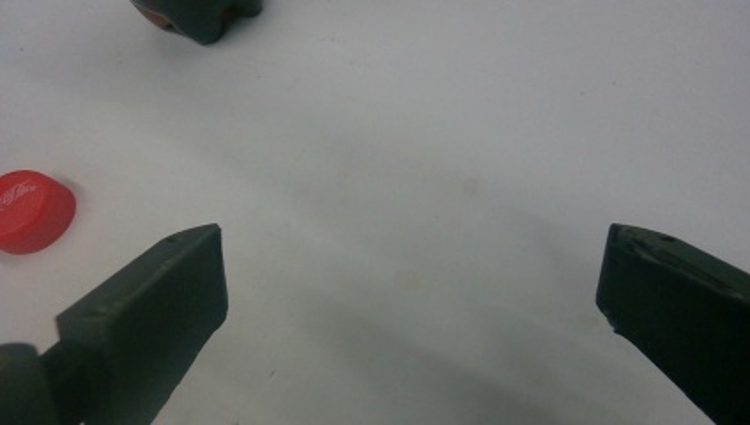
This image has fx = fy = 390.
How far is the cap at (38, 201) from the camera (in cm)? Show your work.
Real span ≈ 2.9 cm
Edge pixels: (38, 172), (38, 250)
Span in pixels = 250 - 172 = 78 px
Distance = focal length × real span / span in pixels = 390 × 2.9 / 78 = 14.5 cm
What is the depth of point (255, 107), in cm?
16.2
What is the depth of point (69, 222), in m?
0.142
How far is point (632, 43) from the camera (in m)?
0.164
